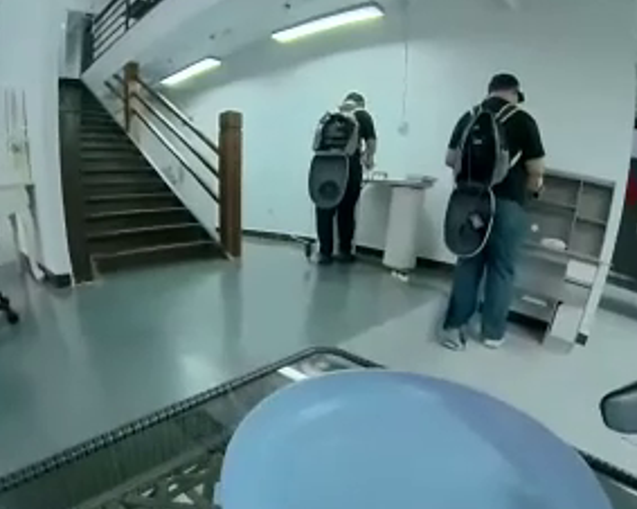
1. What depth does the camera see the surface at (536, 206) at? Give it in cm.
Approximately 262 cm
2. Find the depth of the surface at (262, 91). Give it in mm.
Approximately 3837 mm
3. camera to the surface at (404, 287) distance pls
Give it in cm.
Approximately 252 cm
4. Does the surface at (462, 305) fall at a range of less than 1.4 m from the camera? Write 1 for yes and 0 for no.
0
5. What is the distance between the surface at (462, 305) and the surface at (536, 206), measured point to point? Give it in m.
Approximately 1.08 m
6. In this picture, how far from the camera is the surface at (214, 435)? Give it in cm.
Approximately 24 cm
